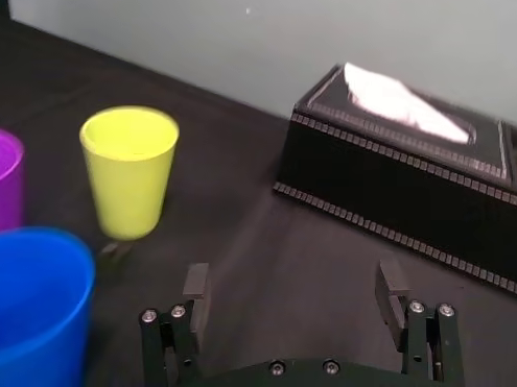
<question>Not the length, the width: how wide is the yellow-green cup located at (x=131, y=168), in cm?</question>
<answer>6 cm.</answer>
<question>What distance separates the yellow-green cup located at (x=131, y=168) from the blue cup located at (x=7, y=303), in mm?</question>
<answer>97 mm.</answer>
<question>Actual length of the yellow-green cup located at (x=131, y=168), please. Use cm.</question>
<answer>10 cm.</answer>
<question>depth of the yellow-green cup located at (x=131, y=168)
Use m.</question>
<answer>0.26 m.</answer>
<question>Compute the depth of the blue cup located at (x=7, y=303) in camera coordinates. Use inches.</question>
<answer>8 in.</answer>
